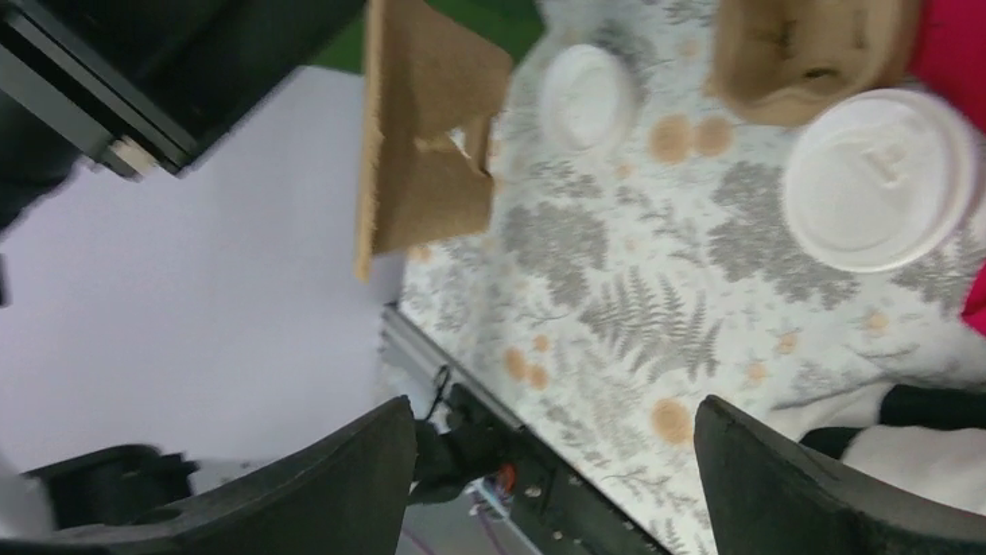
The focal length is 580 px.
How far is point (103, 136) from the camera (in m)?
0.160
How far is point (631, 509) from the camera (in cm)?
56.1
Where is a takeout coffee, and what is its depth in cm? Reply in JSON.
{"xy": [876, 177], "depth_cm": 28.0}
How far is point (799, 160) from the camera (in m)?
0.307
